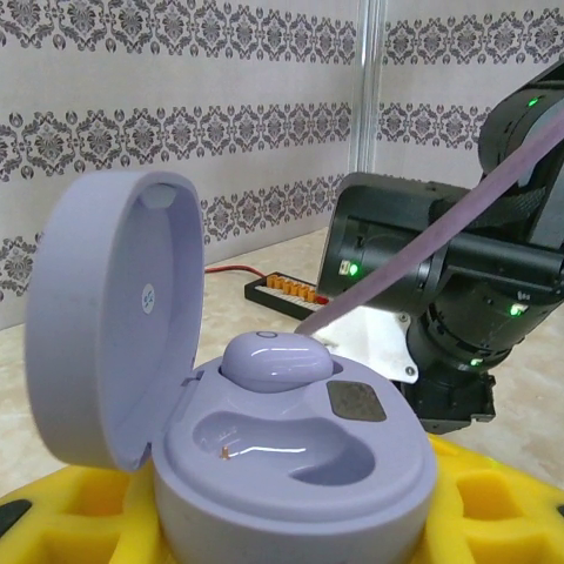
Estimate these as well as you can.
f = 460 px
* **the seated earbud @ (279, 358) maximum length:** 2 cm
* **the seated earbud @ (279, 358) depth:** 8 cm
